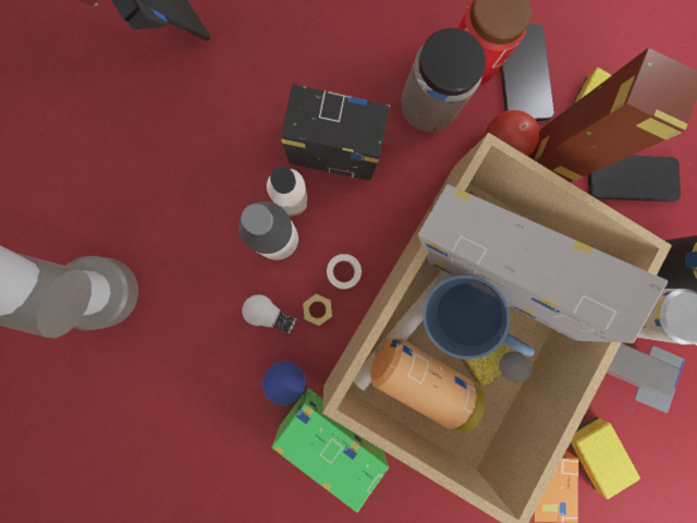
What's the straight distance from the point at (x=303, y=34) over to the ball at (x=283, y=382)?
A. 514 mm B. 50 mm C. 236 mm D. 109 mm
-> A
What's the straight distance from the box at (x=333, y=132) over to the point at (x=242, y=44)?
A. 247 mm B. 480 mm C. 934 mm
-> A
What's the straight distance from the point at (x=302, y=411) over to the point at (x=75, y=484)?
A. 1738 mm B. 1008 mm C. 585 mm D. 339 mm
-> D
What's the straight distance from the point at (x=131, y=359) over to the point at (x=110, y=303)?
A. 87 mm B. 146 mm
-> A
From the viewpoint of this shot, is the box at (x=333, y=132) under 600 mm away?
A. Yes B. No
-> A
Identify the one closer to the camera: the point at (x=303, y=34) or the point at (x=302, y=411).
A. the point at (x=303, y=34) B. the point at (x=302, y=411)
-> B
